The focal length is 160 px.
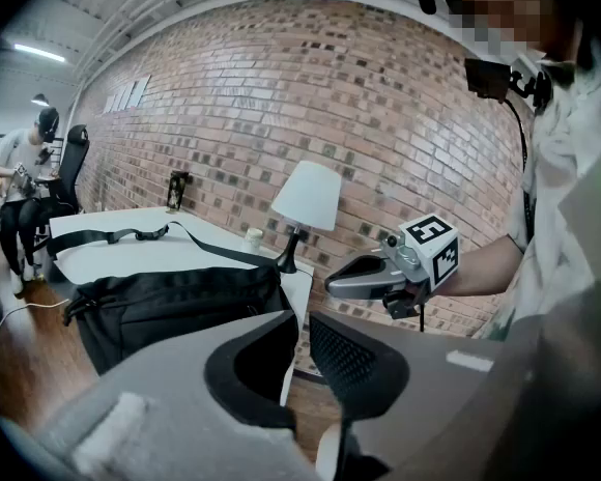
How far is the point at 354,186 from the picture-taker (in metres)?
0.57

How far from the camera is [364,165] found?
0.55 meters

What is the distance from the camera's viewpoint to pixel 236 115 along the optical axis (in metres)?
0.57

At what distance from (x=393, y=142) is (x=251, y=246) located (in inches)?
26.86

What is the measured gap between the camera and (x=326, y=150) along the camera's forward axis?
0.56m

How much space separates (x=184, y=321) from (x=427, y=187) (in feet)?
2.76

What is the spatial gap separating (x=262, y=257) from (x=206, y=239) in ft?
0.75

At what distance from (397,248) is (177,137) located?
3.579 ft

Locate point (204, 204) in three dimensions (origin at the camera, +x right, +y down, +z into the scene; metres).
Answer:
(-0.467, -0.174, 0.683)

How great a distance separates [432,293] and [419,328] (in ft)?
2.45

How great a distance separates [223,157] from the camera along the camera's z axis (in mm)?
621

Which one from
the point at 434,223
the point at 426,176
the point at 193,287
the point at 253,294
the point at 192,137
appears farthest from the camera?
the point at 192,137

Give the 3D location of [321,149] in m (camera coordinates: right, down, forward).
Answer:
(0.084, -0.356, 0.559)

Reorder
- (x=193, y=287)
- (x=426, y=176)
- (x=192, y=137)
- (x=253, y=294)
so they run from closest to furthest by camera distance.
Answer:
1. (x=193, y=287)
2. (x=253, y=294)
3. (x=426, y=176)
4. (x=192, y=137)

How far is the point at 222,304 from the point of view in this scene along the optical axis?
24.0 centimetres

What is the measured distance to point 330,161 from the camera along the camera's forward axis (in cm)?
56.4

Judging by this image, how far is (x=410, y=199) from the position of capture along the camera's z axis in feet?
1.79

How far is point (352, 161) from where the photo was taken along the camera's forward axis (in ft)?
1.81

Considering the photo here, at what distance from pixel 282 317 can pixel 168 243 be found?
19.57 inches

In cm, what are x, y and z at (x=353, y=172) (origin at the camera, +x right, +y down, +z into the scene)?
(20.7, -26.2, 56.0)

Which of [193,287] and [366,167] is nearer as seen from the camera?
[193,287]

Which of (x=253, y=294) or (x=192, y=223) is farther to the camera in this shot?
(x=192, y=223)

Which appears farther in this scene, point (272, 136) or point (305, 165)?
point (272, 136)
